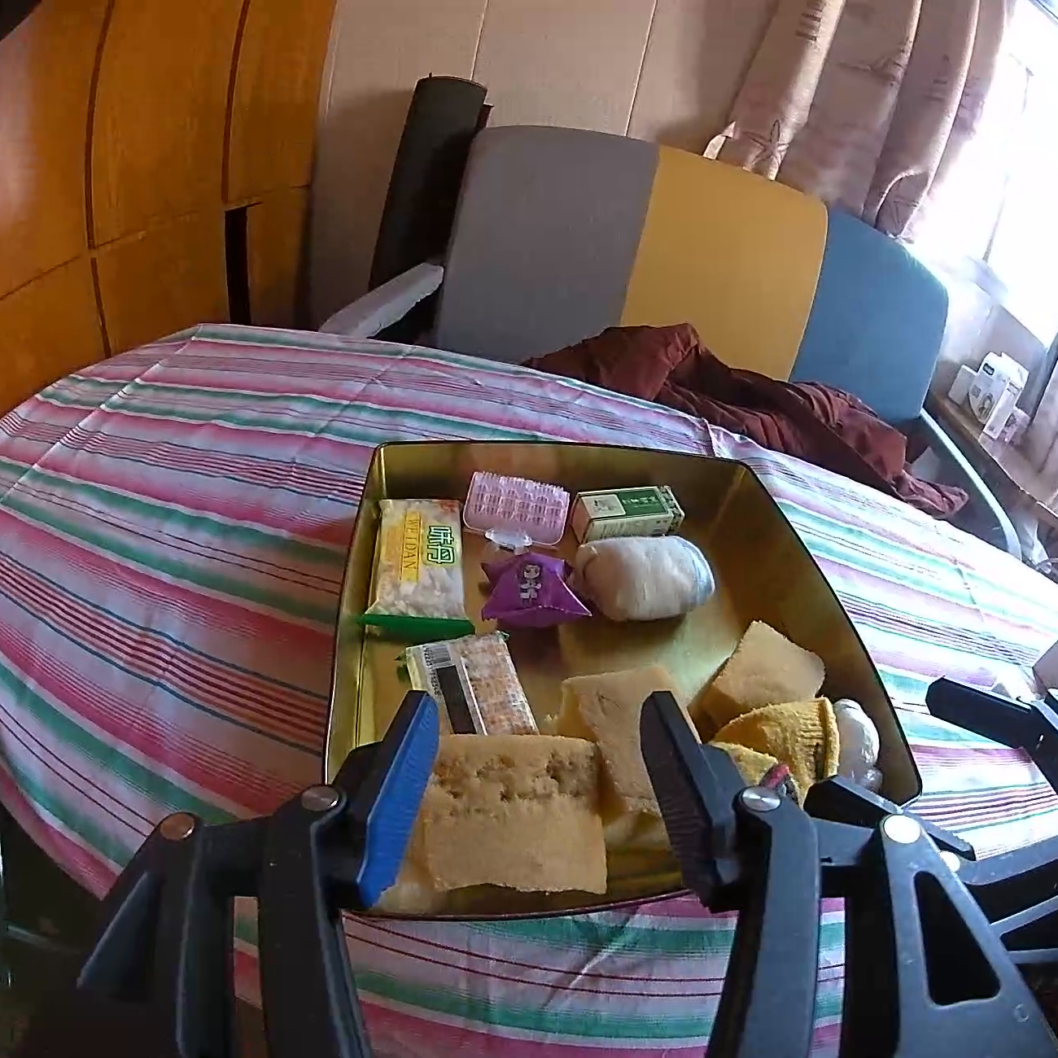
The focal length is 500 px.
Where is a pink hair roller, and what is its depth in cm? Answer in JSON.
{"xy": [519, 503], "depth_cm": 31.6}
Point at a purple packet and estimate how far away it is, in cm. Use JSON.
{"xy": [534, 588], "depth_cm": 26.7}
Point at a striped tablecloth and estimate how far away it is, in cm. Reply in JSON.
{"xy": [143, 505], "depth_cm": 30.6}
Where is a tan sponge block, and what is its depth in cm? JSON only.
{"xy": [518, 823], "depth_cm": 15.6}
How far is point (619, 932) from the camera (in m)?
0.174
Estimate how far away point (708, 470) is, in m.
0.359
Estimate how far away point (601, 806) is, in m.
0.168
